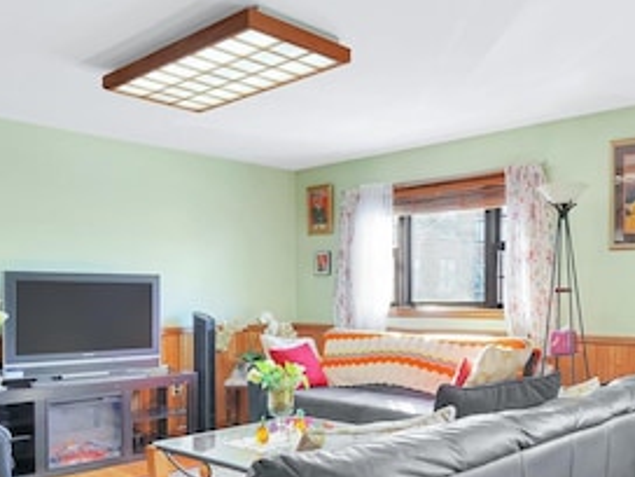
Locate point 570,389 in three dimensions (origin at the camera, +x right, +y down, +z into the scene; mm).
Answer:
(1511, 903, 3603)

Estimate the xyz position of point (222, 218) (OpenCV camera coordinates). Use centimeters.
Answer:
(-74, -15, 616)

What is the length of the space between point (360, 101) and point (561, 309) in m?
1.91

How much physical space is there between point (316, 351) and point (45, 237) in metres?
2.10

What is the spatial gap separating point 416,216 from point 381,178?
0.46 metres

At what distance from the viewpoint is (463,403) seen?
7.28 ft

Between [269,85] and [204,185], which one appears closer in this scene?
[269,85]

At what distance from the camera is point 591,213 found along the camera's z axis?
13.4ft

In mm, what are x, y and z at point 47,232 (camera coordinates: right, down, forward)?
(-1813, -8, 5315)

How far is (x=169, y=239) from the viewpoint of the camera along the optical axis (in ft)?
19.1

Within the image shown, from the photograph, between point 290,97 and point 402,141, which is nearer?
point 290,97

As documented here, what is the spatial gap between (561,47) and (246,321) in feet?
13.1

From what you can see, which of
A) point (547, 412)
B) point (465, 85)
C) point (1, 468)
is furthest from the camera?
point (465, 85)

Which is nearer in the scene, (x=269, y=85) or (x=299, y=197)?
(x=269, y=85)

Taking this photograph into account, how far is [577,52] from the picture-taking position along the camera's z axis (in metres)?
3.11

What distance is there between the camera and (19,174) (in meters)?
5.24

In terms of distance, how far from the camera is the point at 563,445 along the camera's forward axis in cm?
183

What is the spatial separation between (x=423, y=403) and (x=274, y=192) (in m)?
2.99

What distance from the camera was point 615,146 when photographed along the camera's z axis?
395 cm

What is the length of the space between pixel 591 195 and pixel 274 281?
3296mm

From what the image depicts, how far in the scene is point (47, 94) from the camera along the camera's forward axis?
4.56 metres

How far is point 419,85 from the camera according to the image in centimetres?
383

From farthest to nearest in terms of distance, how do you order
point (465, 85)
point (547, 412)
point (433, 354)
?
point (433, 354), point (465, 85), point (547, 412)
